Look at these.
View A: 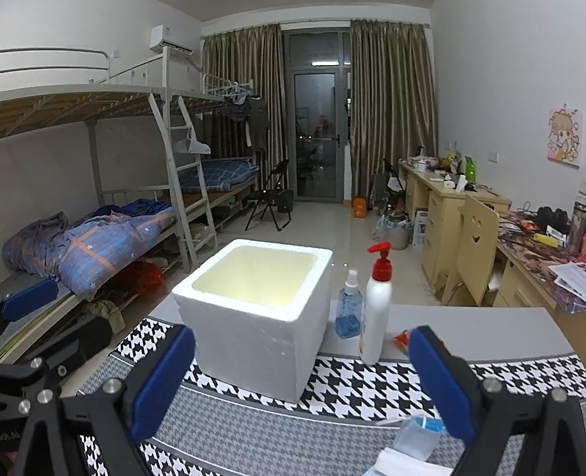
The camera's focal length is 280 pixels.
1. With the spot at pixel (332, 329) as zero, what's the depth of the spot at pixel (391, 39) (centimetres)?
236.0 centimetres.
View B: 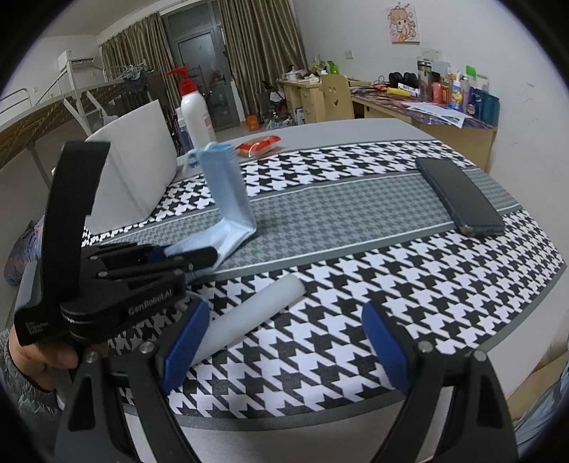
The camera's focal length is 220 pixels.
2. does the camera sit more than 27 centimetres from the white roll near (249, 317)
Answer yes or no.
No.
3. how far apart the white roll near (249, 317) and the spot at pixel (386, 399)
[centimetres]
10.8 centimetres.
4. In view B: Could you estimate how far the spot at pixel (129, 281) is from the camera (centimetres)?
10.4 centimetres.
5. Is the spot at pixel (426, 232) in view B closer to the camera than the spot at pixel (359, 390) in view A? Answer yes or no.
Yes.
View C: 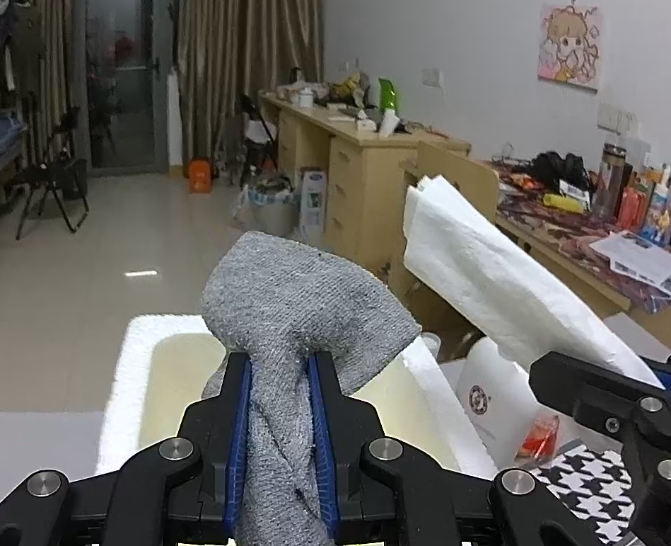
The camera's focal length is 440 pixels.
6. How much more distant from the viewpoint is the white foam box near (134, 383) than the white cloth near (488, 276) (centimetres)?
5.9 centimetres.
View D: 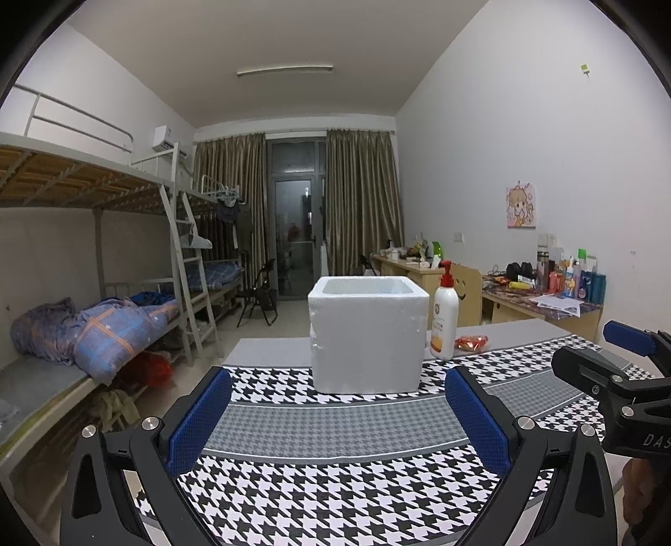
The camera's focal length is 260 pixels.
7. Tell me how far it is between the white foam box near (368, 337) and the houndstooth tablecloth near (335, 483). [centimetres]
20.6 centimetres.
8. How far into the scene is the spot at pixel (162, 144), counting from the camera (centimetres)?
231.5 centimetres.
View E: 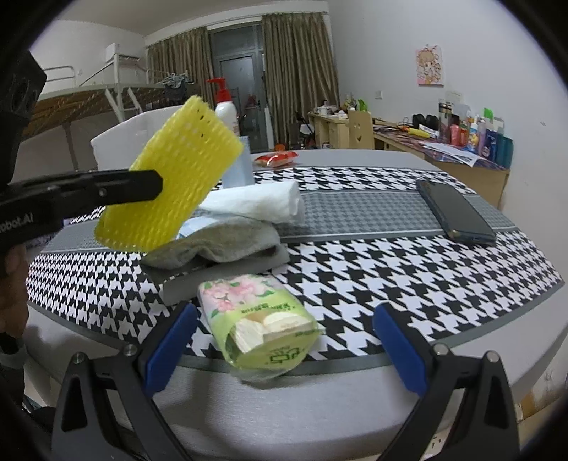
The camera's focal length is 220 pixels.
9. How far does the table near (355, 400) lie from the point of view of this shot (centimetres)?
8.6 centimetres.
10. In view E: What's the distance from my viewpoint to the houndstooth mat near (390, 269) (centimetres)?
16.4 centimetres.
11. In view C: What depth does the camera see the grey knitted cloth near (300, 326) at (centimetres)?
12.3 centimetres.
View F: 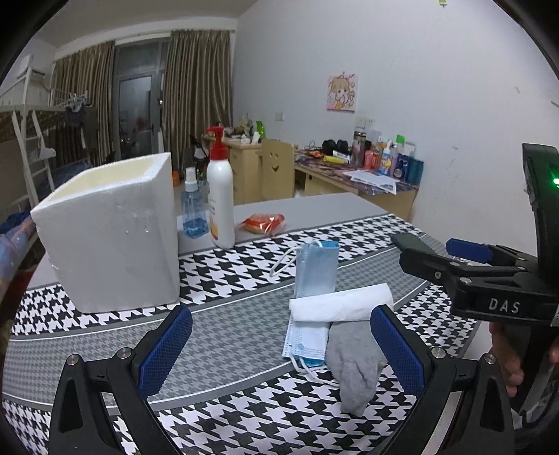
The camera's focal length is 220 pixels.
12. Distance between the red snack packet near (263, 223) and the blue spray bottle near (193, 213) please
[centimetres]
13.2 centimetres.
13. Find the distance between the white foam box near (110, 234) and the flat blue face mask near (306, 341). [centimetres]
22.8 centimetres.
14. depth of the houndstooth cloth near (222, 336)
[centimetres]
20.9 centimetres.
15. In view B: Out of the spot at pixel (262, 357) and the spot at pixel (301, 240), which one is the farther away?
The spot at pixel (301, 240).
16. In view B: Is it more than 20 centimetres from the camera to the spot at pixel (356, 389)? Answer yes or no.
No.
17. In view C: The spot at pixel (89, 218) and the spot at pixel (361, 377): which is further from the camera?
The spot at pixel (89, 218).
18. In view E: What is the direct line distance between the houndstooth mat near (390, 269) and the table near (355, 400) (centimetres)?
11.1 centimetres.
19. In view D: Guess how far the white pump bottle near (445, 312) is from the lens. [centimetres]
46.4 centimetres.
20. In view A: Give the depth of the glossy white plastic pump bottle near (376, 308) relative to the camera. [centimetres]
35.6 centimetres.
